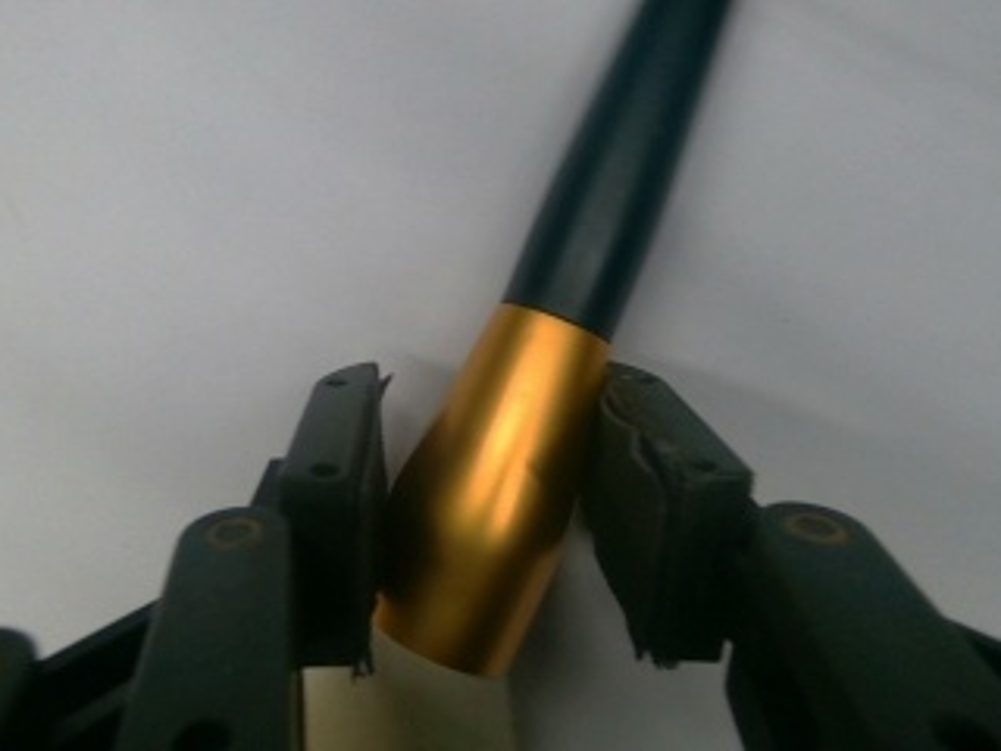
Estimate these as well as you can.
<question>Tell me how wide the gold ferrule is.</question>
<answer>2.0 centimetres.</answer>
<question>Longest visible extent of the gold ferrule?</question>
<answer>4.2 centimetres.</answer>
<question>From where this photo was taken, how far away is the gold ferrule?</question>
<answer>7.7 centimetres.</answer>
